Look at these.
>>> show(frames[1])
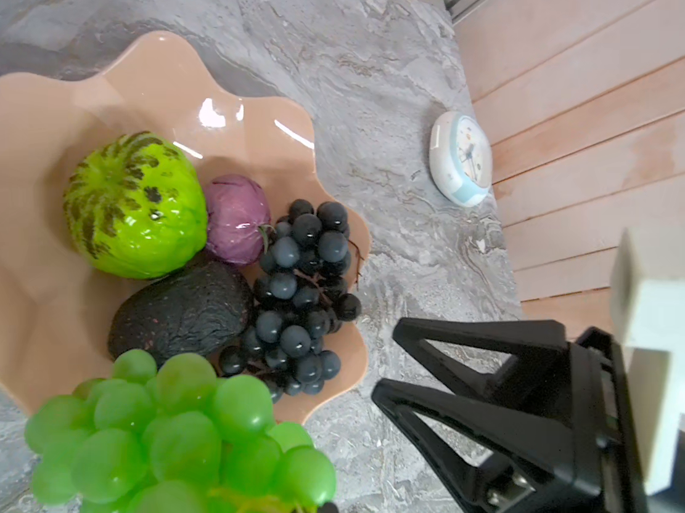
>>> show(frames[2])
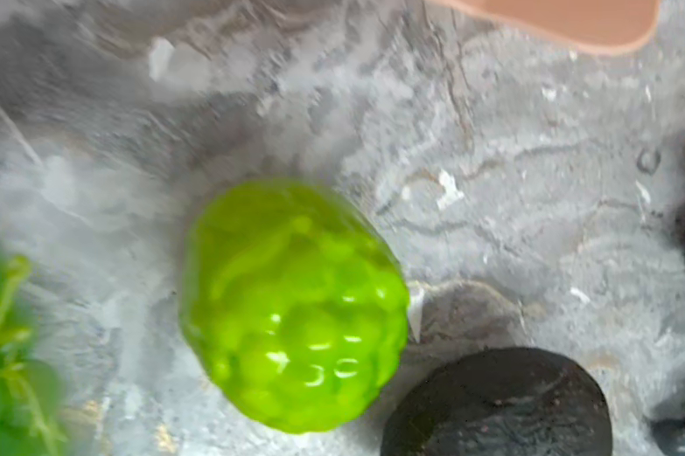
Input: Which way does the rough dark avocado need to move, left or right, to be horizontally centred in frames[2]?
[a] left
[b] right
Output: a
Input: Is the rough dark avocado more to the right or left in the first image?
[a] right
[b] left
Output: b
